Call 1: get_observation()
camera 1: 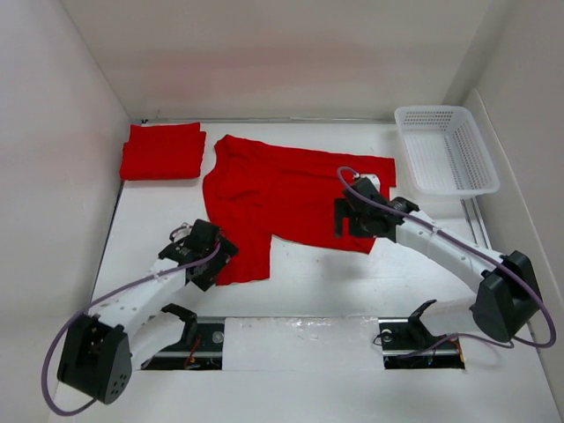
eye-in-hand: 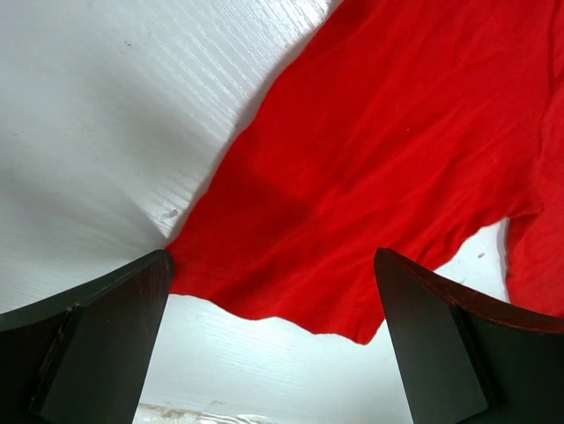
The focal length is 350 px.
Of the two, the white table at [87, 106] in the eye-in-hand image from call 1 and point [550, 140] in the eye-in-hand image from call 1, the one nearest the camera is the white table at [87, 106] in the eye-in-hand image from call 1.
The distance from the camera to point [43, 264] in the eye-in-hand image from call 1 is 13.3 centimetres.
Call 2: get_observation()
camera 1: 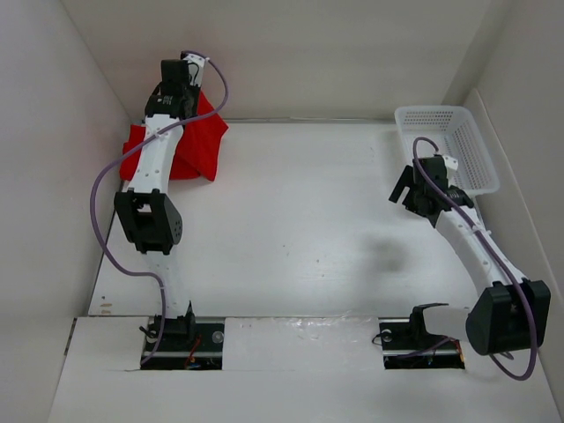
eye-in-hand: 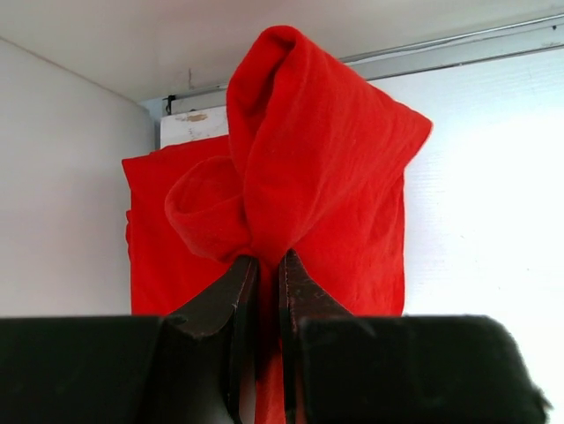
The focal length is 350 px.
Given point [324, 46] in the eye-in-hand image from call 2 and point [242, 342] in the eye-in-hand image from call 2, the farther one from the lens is point [324, 46] in the eye-in-hand image from call 2.
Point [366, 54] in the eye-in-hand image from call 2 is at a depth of 40.3 centimetres.
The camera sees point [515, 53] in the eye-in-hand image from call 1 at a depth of 15.9 centimetres.
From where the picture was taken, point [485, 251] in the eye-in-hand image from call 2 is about 33.9 centimetres away.
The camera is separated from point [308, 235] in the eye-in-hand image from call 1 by 17.0 centimetres.
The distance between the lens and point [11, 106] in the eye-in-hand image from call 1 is 10.3 centimetres.
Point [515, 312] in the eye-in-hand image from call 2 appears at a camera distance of 32.8 centimetres.
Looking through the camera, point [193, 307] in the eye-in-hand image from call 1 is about 17.5 centimetres away.
